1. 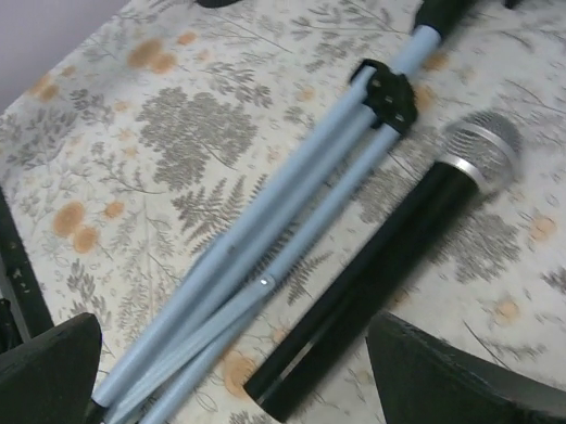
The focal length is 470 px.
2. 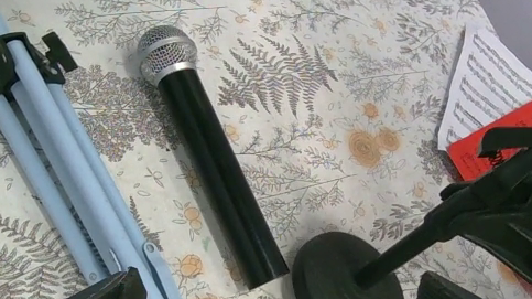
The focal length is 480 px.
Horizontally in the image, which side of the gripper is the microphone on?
Left.

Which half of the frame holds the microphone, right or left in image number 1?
Right.

